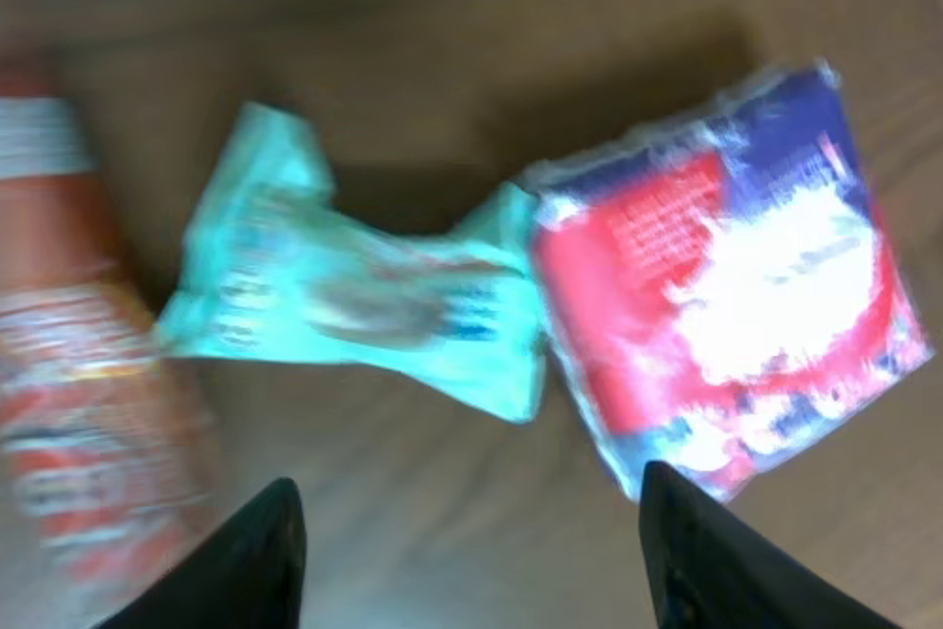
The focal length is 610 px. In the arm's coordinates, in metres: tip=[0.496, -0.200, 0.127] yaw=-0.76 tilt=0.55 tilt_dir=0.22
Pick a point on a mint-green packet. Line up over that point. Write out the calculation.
Mint-green packet: at (313, 290)
Spot straight below the gripper: (340, 404)
Gap right in the picture ≈ -0.013 m
Gap up in the picture ≈ 0.039 m
Picture right, in the arm's axes = (cos(yaw), sin(yaw)) = (cos(-0.76), sin(-0.76)) = (0.725, -0.689)
Picture up, in the arm's axes = (-sin(yaw), cos(yaw)) = (0.689, 0.725)
Move = gap right × picture right + gap up × picture up = -0.013 × (0.725, -0.689) + 0.039 × (0.689, 0.725) = (0.017, 0.037) m
New position = tip + move = (0.496, -0.200) + (0.017, 0.037) = (0.513, -0.163) m
Length of the move = √(0.017² + 0.037²) = 0.041 m
Lined up to begin with (within 0.02 m)? 0.041 ≥ 0.02, so no
